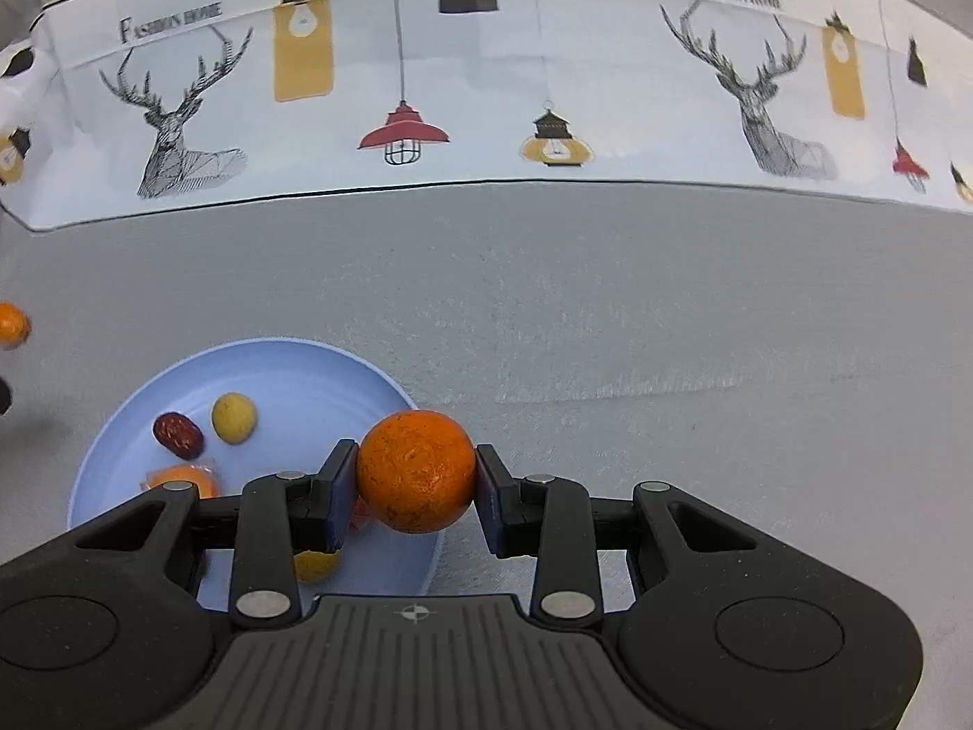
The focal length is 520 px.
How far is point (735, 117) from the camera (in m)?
0.43
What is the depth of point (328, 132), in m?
0.47
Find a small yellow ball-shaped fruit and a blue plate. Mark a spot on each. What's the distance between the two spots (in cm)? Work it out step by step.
Small yellow ball-shaped fruit: at (235, 414), depth: about 26.6 cm
Blue plate: at (312, 392), depth: about 28.4 cm
Difference across the image: about 4.1 cm
Depth difference = 28.4 - 26.6 = 1.8 cm
Distance = sqrt(difference across the image^2 + depth difference^2) = sqrt(4.1^2 + 1.8^2) = 4.5 cm
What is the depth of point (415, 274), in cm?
35.4
